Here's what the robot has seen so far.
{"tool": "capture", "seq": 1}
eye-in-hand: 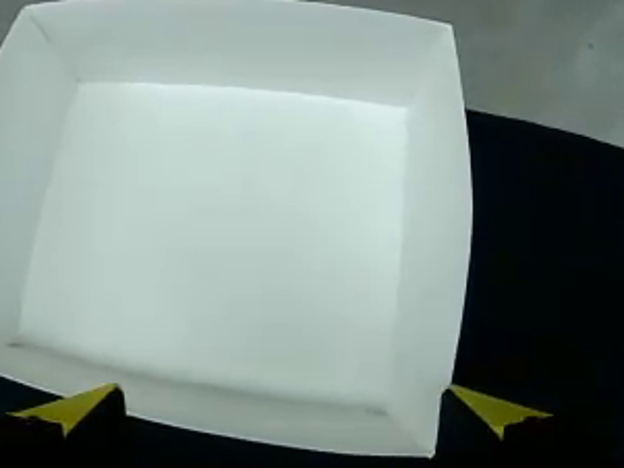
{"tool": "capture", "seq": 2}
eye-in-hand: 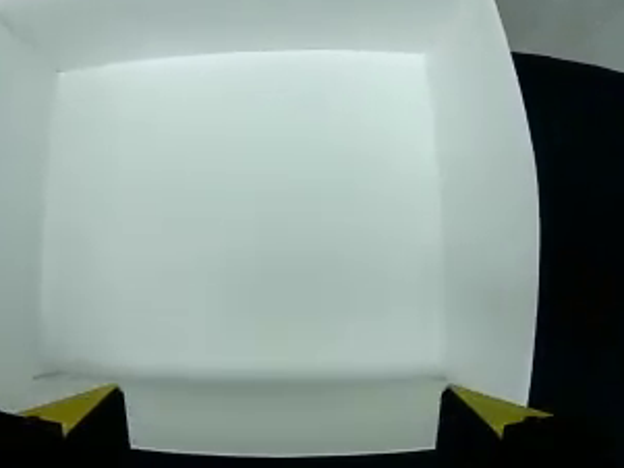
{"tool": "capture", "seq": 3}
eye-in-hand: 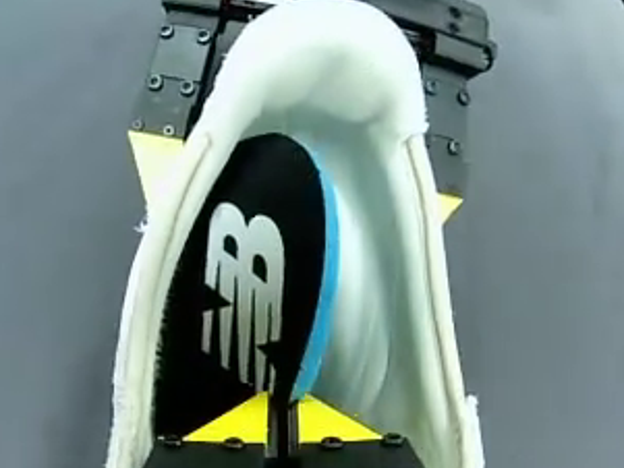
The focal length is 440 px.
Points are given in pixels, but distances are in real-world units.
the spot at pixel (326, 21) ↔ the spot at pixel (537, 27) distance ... 30 cm.
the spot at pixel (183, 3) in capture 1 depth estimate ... 30 cm.
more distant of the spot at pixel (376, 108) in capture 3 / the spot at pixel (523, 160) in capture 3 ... The spot at pixel (523, 160) in capture 3.
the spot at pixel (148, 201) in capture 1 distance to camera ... 40 cm.
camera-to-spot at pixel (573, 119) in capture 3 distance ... 26 cm.
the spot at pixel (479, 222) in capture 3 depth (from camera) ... 21 cm.
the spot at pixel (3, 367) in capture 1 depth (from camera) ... 25 cm.
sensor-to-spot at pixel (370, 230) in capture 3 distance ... 12 cm.
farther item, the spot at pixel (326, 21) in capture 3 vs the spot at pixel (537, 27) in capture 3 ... The spot at pixel (537, 27) in capture 3.
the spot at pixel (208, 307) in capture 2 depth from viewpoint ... 36 cm.
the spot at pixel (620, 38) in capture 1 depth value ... 148 cm.
